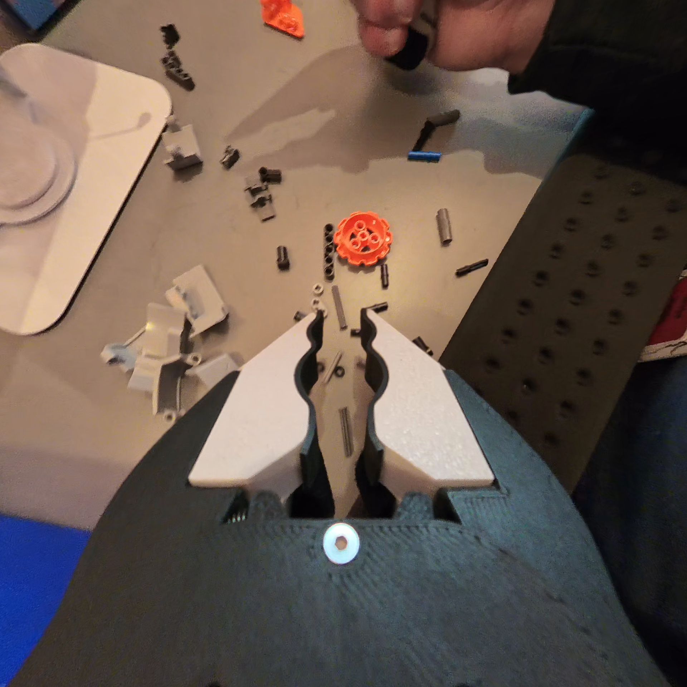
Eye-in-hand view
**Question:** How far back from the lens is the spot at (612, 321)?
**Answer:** 17.5 cm

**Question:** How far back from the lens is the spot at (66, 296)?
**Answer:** 21.2 cm

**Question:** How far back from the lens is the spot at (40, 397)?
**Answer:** 20.4 cm

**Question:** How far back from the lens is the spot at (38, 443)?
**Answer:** 19.9 cm

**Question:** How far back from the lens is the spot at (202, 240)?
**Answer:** 21.8 cm

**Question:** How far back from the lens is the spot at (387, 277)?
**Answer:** 20.2 cm

